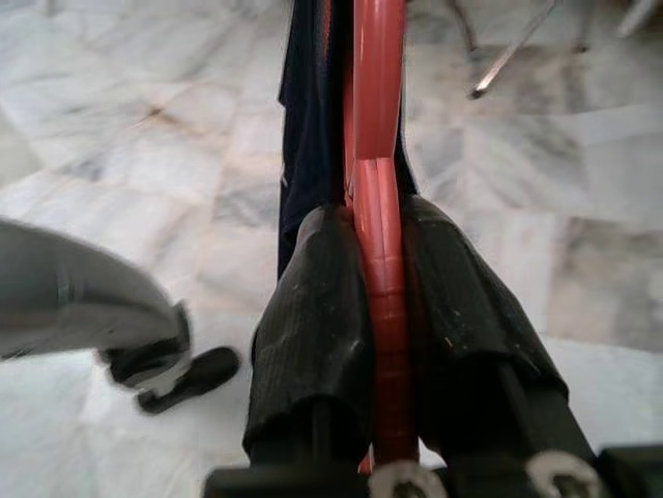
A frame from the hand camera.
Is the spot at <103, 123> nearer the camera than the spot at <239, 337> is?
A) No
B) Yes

A)

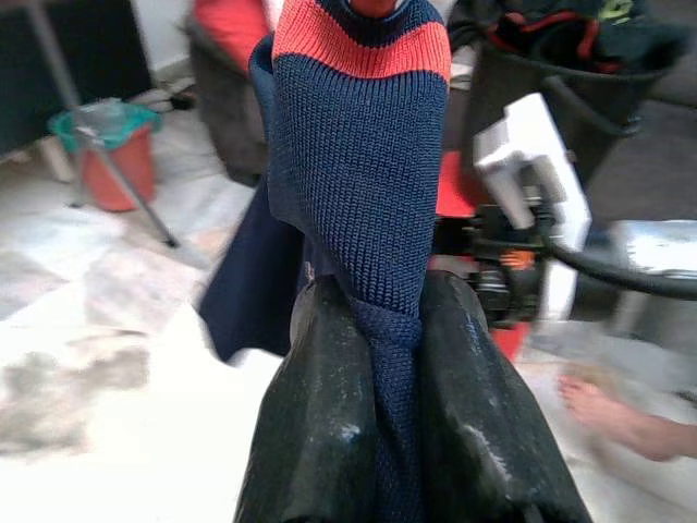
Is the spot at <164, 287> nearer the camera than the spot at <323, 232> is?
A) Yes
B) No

B)

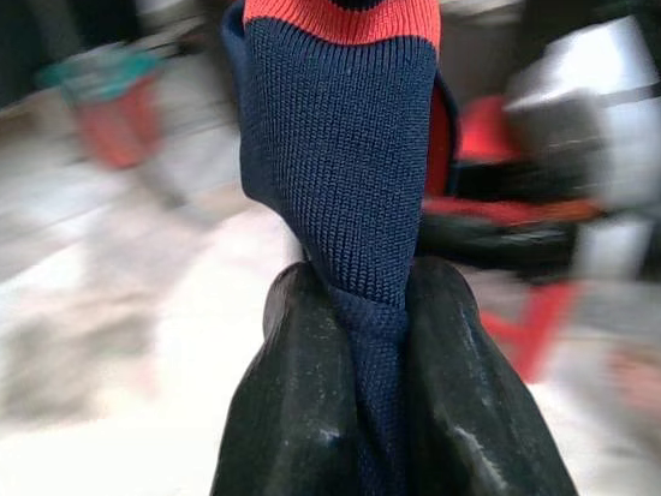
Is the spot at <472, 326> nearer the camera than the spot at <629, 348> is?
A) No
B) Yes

B)

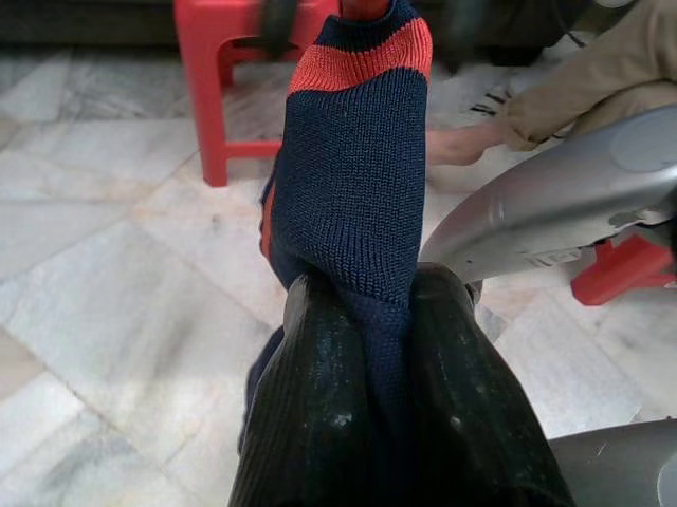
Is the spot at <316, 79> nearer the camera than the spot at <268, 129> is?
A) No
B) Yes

B)

